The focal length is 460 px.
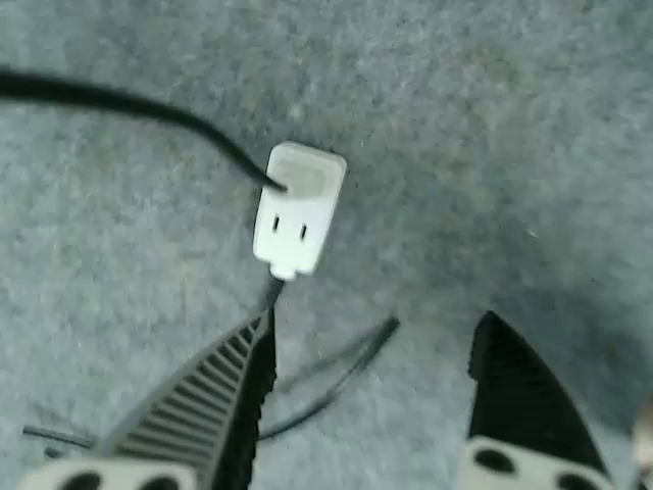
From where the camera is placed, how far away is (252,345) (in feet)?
0.364

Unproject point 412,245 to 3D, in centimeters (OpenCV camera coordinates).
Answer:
(3.9, -0.1, 20.5)

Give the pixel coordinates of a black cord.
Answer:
[123,102]

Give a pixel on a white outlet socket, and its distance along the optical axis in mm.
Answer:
[297,209], 190 mm

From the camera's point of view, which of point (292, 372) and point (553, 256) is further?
point (292, 372)

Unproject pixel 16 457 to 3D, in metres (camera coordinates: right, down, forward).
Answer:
(-0.188, 0.129, 0.280)

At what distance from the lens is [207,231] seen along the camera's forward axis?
21.3 cm

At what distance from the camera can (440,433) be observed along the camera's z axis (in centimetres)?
23.5

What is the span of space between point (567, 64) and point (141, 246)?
0.197m

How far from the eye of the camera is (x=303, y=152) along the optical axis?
0.181 metres

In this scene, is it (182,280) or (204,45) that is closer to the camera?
(204,45)

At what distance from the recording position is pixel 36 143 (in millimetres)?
209

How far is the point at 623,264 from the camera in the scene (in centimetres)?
20.0

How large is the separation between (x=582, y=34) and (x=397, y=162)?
81 millimetres

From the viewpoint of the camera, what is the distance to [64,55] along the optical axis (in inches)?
7.62

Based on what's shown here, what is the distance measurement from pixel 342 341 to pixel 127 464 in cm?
15.5

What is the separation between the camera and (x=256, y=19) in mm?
181

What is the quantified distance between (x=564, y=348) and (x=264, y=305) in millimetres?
143

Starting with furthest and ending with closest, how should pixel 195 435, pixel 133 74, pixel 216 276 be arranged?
1. pixel 216 276
2. pixel 133 74
3. pixel 195 435
